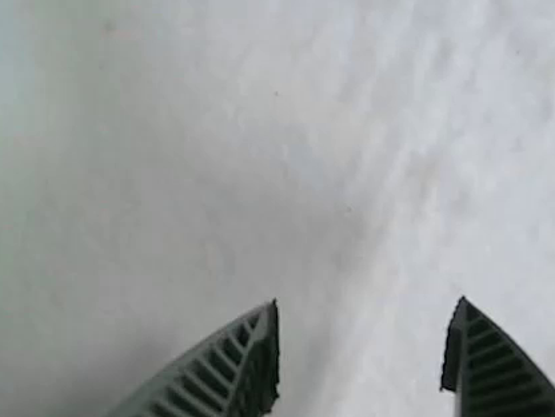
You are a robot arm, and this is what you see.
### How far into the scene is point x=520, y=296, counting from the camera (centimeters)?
14.6 cm

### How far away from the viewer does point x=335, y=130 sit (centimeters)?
15.8 cm

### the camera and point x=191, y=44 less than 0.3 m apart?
yes

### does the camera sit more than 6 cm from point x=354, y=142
yes

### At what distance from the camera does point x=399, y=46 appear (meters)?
0.155 m

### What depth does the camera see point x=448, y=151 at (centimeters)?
15.2 cm

